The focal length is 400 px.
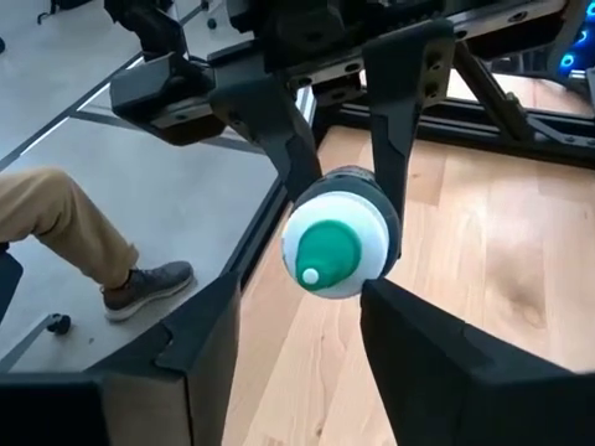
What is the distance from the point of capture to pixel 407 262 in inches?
14.63

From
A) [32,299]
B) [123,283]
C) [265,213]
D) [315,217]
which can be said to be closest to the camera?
[315,217]

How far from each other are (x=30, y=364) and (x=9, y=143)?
4.445 feet

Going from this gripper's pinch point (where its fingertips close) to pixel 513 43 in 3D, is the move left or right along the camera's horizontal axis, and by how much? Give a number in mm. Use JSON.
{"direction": "right", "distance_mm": 90}

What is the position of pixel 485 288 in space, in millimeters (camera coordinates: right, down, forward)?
(158, 55, 352)

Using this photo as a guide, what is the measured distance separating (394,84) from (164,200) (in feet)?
5.224

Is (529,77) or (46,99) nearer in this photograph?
(529,77)

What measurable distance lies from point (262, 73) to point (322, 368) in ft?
0.744

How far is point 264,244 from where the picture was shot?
391mm

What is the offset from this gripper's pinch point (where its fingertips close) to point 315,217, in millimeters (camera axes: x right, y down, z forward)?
(2, -19, -10)

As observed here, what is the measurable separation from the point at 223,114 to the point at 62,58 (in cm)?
306.7

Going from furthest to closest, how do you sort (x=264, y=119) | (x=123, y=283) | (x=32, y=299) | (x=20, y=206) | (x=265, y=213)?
(x=32, y=299) > (x=123, y=283) > (x=20, y=206) > (x=265, y=213) > (x=264, y=119)

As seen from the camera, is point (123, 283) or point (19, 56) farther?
point (19, 56)

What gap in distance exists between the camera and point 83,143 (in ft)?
6.322

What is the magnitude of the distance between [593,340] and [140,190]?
163.2 cm

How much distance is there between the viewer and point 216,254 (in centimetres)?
142.9

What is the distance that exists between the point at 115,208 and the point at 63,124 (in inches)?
32.46

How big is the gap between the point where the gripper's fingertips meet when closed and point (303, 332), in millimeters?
226

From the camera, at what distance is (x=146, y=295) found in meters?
1.242

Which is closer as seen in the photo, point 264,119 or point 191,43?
point 264,119

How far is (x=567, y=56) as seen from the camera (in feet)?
5.949

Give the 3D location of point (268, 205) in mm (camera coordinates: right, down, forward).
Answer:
(-31, -19, 421)

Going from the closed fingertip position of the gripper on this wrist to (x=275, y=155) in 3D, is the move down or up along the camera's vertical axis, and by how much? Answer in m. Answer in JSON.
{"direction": "up", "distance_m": 0.045}

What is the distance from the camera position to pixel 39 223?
2.671 feet

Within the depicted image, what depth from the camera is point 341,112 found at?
0.508 metres

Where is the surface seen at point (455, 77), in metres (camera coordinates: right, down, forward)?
(0.219, -0.203, 0.576)

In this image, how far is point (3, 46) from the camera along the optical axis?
268.1cm
